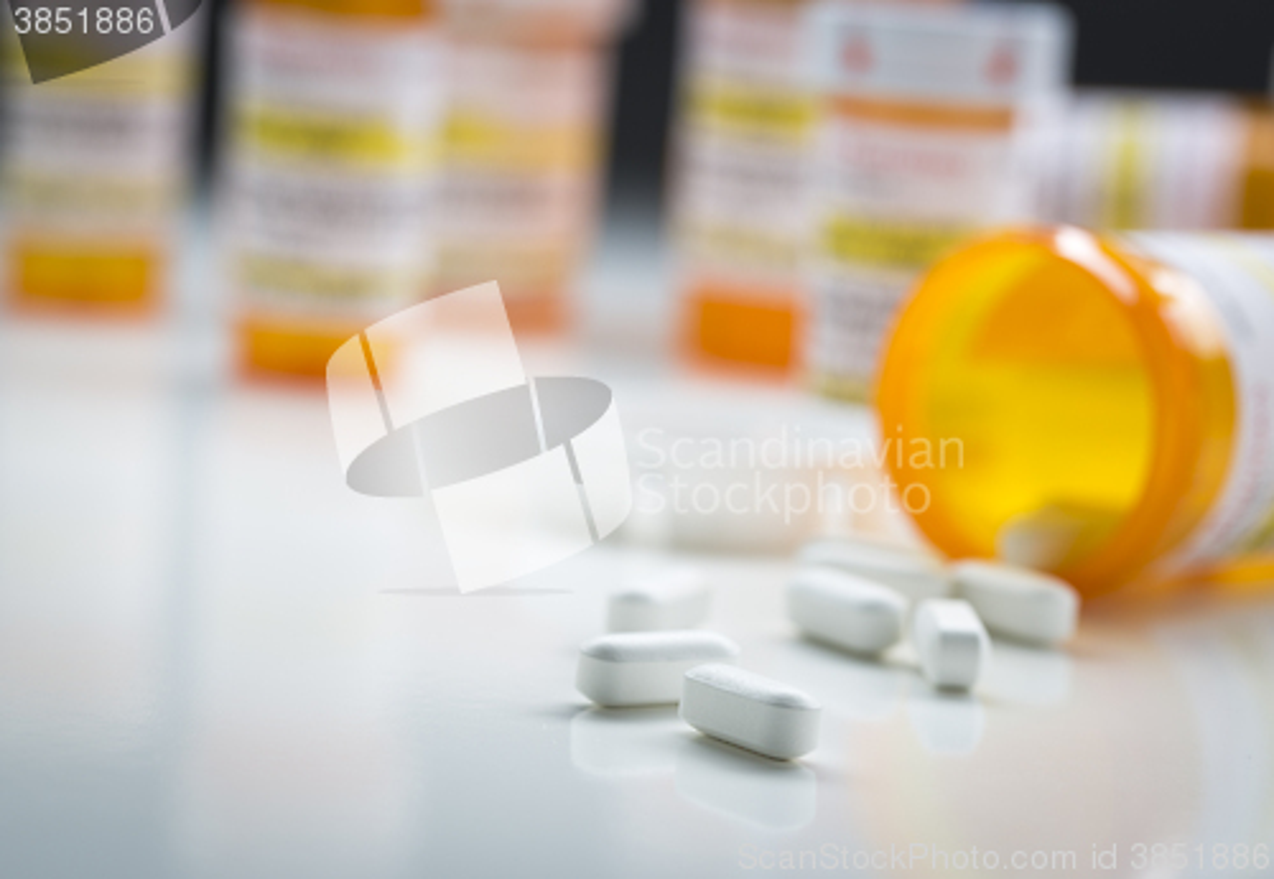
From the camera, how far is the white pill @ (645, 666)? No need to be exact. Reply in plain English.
From where the picture was taken, the white pill @ (645, 666) is about 26 centimeters away.
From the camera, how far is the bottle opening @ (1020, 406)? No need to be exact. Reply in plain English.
From where the picture was taken, the bottle opening @ (1020, 406) is about 32 centimeters away.
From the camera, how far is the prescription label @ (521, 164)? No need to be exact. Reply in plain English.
From where the picture was taken, the prescription label @ (521, 164) is about 42 centimeters away.
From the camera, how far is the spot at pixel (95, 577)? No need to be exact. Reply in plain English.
From where the picture was taken, the spot at pixel (95, 577) is about 29 centimeters away.
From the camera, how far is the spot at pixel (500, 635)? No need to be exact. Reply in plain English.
From where the picture was taken, the spot at pixel (500, 635) is about 28 centimeters away.
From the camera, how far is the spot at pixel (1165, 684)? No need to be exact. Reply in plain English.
From where the picture was taken, the spot at pixel (1165, 684) is about 28 centimeters away.
